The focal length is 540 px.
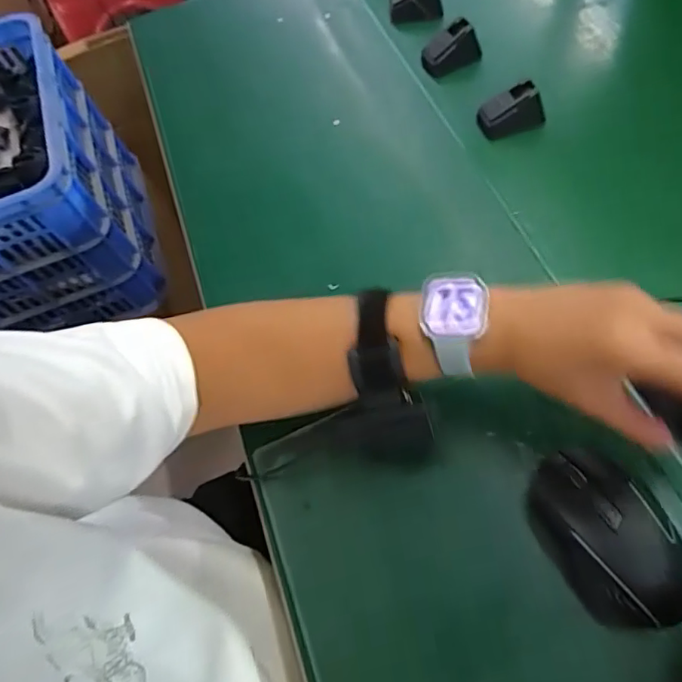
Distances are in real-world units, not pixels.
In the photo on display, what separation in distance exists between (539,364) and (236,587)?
1.008 ft

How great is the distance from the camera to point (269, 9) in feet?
2.34

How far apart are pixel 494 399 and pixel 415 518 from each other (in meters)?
0.24

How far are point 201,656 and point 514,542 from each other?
0.32 meters

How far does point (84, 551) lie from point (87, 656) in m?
0.05

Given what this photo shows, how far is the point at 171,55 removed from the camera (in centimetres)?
73.3

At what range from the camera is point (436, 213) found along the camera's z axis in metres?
0.66

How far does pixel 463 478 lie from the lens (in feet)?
2.08

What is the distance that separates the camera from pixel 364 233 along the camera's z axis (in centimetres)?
68.5

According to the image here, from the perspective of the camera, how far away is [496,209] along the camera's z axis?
2.089 ft

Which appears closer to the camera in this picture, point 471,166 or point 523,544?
point 523,544

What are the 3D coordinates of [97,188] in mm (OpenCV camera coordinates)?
(-354, -232, 854)

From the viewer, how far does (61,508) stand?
0.32m

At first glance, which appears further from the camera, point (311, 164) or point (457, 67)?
point (311, 164)

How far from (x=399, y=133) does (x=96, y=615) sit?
0.55m

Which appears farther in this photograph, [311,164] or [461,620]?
[311,164]

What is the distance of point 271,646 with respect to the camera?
1.483ft

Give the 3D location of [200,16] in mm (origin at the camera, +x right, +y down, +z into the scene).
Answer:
(-189, -448, 747)

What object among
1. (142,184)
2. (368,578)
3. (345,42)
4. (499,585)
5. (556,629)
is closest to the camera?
(556,629)

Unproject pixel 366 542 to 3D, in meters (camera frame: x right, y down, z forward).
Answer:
(0.033, 0.218, 0.621)

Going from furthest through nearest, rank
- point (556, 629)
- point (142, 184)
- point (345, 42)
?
point (142, 184), point (345, 42), point (556, 629)

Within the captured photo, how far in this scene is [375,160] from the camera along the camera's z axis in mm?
658

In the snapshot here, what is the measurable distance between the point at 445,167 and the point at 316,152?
6.31 inches
